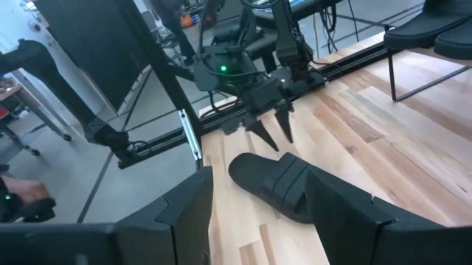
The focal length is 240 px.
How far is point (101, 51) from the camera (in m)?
3.790
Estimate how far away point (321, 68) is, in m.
0.781
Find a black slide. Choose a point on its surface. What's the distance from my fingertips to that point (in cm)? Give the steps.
Where the fingertips would meet: pixel (260, 175), depth ~ 10.9 cm
Black slide: pixel (271, 179), depth ~ 44.1 cm
Ahead = object depth - fingertip depth = 44.1 - 10.9 = 33.2 cm
Right of the fingertips ~ 5.2 cm
Down from the fingertips ~ 6.4 cm
Distance = sqrt(ahead**2 + right**2 + down**2) = sqrt(33.2**2 + 5.2**2 + 6.4**2) = 34.2 cm
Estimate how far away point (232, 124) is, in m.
0.480
